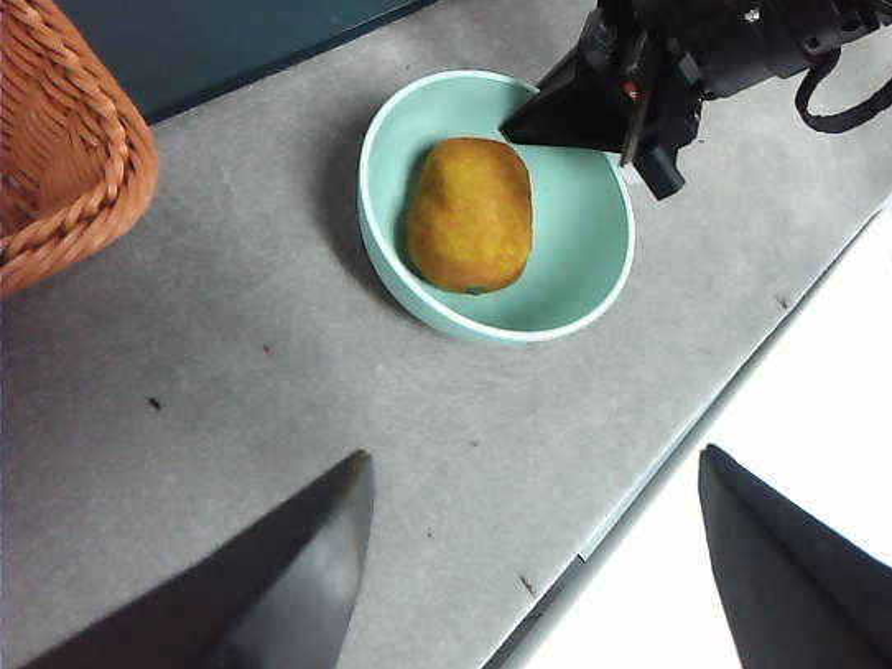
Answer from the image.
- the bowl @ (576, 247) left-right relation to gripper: Right
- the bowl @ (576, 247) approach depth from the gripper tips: 22.5 cm
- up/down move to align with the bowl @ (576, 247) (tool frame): Down 3.2 cm
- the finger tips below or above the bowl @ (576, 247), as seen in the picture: Below
